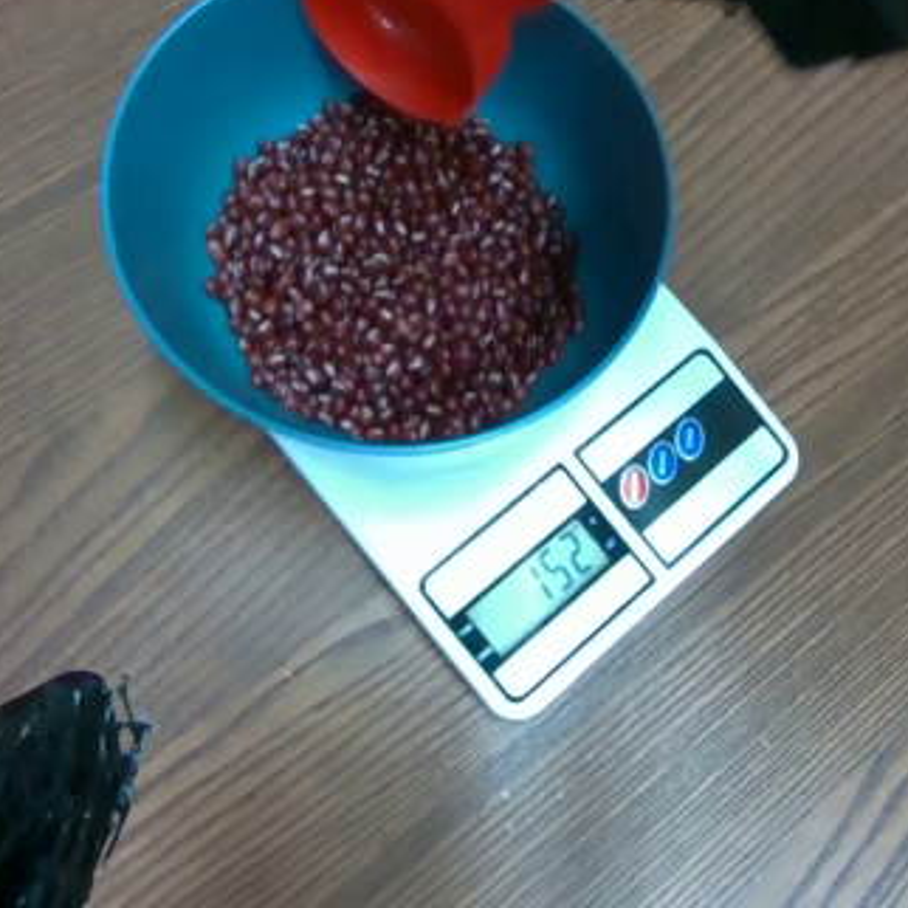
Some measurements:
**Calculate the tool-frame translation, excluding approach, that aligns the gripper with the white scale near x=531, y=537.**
Left: 1.4 cm / down: 11.5 cm.

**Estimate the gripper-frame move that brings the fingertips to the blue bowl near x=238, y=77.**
Left: 11.0 cm / up: 3.6 cm / forward: 24.9 cm.

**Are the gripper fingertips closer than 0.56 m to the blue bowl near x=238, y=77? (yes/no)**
Yes.

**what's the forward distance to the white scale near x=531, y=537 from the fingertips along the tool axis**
20.3 cm.

